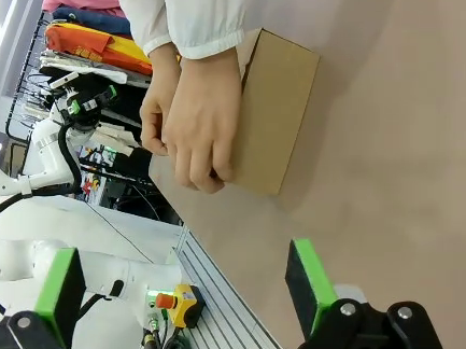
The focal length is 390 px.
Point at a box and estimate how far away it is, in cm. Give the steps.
Position in the image: (276, 112)
Endpoints: (244, 187), (283, 38)
Size in the image = sqrt((283 - 244)^2 + (187 - 38)^2) = 154 px
True size: about 18.1 cm
Depth = focal length * true size / size in the image = 390 * 18.1 / 154 = 45.8 cm
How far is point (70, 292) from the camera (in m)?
0.141
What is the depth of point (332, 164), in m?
0.379
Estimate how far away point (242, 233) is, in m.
0.519
